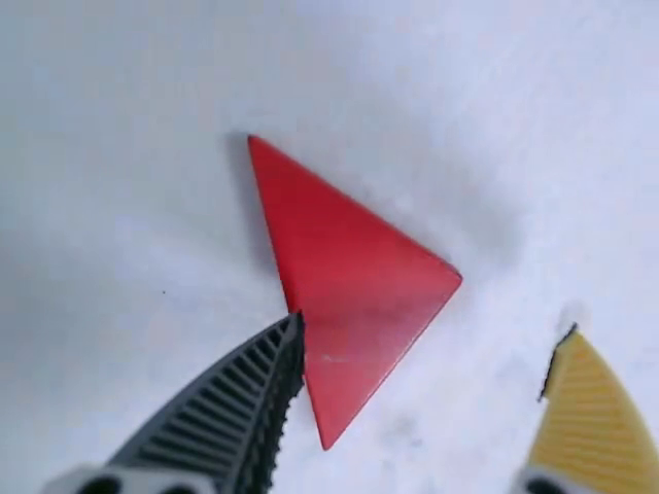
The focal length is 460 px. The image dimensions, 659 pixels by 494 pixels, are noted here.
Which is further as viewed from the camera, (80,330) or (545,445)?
(80,330)

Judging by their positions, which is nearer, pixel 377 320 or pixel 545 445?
pixel 545 445

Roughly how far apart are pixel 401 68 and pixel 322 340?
0.251 ft

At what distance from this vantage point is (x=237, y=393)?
0.309 ft

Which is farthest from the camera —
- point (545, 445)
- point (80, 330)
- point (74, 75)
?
point (80, 330)

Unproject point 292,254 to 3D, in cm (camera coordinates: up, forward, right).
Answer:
(-0.2, 12.6, -1.0)

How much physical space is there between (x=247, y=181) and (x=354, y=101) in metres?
0.036

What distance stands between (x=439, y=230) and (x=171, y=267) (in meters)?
0.078

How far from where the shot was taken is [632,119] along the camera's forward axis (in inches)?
4.90

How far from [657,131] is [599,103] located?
0.73 inches

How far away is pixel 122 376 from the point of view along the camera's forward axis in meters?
0.145

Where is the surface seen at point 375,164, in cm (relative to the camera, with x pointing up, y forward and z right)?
(2.2, 12.7, 1.2)

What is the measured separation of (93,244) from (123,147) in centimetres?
2.9

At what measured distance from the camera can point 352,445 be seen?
154mm

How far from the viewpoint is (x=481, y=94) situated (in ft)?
0.399

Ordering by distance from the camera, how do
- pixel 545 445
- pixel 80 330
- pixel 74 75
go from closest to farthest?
pixel 545 445, pixel 74 75, pixel 80 330

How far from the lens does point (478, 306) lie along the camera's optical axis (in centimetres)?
14.0

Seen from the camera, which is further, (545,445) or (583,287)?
(583,287)

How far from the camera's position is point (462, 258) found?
0.445 ft

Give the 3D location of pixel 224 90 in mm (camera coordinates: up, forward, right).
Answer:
(41, 121, -27)

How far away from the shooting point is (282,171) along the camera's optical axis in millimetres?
122

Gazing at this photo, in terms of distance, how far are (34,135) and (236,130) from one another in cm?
5.3

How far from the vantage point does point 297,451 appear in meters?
0.154
